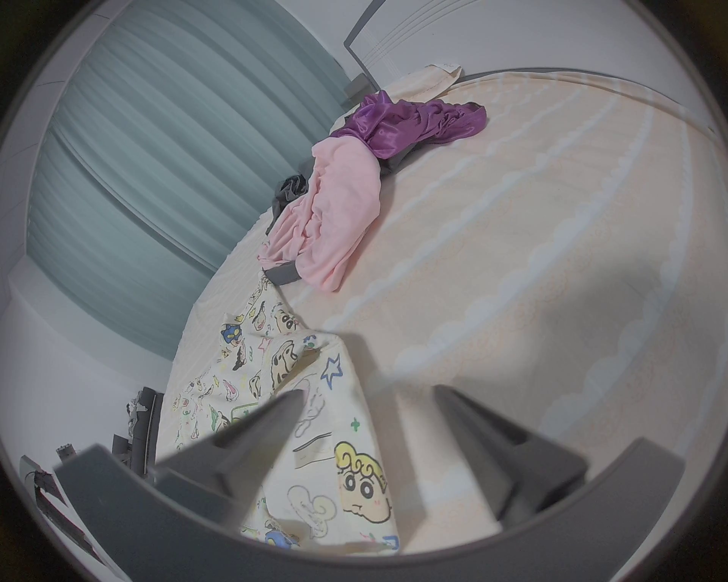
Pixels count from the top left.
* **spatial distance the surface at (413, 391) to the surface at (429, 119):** 35.2 cm
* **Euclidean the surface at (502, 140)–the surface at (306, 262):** 30.7 cm
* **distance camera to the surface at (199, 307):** 91.8 cm
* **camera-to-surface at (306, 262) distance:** 23.3 cm
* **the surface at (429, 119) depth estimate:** 23.0 cm
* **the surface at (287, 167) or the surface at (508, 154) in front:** the surface at (508, 154)
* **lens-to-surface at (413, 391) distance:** 11.4 cm
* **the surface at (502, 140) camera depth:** 18.4 cm
